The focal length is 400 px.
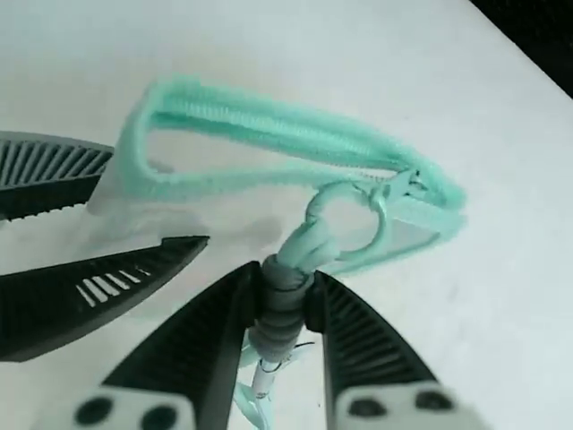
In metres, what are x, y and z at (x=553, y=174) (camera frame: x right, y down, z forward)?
(0.238, -0.038, 0.374)

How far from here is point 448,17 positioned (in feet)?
1.23

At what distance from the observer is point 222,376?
9.3cm

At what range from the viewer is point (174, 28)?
13.07 inches

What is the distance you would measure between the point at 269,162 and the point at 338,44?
0.406 ft

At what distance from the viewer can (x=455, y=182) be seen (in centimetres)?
35.6

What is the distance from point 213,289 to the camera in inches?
4.82

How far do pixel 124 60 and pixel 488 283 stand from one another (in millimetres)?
355

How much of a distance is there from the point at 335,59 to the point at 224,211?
0.538 feet

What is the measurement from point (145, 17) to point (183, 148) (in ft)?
0.37

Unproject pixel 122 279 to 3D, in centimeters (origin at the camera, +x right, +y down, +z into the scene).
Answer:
(-5.5, 2.0, 12.9)

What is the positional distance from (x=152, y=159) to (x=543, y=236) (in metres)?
0.34

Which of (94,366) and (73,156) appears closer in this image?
(73,156)

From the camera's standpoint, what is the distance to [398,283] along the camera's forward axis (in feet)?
1.11

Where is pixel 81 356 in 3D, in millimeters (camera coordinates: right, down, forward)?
(-153, 101, 288)

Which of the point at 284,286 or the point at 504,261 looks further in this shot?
the point at 504,261

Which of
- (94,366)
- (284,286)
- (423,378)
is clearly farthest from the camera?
(94,366)

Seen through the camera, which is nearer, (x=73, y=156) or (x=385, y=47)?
(x=73, y=156)

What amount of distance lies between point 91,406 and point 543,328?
0.39 meters

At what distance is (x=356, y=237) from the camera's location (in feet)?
1.10

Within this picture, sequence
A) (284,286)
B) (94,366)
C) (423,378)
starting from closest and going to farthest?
1. (423,378)
2. (284,286)
3. (94,366)

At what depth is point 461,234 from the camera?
352 mm

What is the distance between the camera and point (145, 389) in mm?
80
